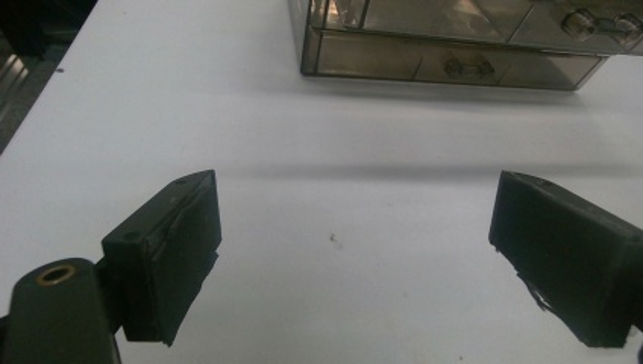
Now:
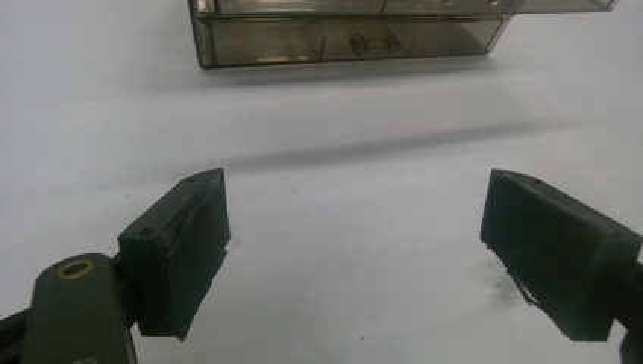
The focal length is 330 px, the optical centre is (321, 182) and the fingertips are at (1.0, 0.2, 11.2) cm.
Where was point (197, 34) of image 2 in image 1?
[307, 42]
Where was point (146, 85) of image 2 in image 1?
[249, 85]
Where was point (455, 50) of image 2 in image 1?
[544, 84]
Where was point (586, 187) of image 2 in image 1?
out of view
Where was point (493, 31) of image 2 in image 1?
[587, 68]
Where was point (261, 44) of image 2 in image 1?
[361, 58]
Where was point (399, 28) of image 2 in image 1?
[493, 56]
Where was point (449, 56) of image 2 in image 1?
[537, 89]
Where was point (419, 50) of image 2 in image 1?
[509, 80]
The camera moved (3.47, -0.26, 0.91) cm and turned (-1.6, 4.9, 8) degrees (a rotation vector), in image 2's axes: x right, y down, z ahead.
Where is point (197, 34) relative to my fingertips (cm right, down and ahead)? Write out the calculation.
Match in image 1: (307, 42)
Lens distortion: small
Corrected for the turn = (307, 42) rotated by (1.6, -4.9, -8) degrees = (258, 35)
Parallax in x = 258 - 197 = 61 px
Pixels from centre = 258 - 321 = -63 px
Depth = (focal length · move right - pixels from centre · move ahead) / parallax = (330 · 3.47 - (-63) · 0.91) / 61 = (1145.1 - (-57.33)) / 61 = 1202.43 / 61 = 19.7 cm
Right of the camera = (x - centre x) · depth / focal length = (197 - 321) · 19.7 / 330 = -7.4 cm
Down from the camera = (y - centre y) · depth / focal length = (34 - 182) · 19.7 / 330 = -8.8 cm
From the fingertips = (right, down, depth) - fingertips = (-7.4, -8.8, 19.7) - (1.0, 0.2, 11.2) = (-8.4, -9.0, 8.5) cm
Between the fingers? no
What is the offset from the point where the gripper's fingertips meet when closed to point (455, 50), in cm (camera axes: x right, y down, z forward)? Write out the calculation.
Match in image 1: (544, 84)
Lens distortion: small
Corrected for the turn = (544, 84) rotated by (1.6, -4.9, -8) degrees = (492, 52)
Parallax in x = 492 - 455 = 37 px
Pixels from centre = 492 - 321 = 171 px
Depth = (focal length · move right - pixels from centre · move ahead) / parallax = (330 · 3.47 - 171 · 0.91) / 37 = (1145.1 - 155.61) / 37 = 989.49 / 37 = 26.7 cm
Right of the camera = (x - centre x) · depth / focal length = (455 - 321) · 26.7 / 330 = 10.8 cm
Down from the camera = (y - centre y) · depth / focal length = (50 - 182) · 26.7 / 330 = -10.7 cm
From the fingertips = (right, down, depth) - fingertips = (10.8, -10.7, 26.7) - (1.0, 0.2, 11.2) = (9.8, -10.9, 15.5) cm
Between the fingers? no
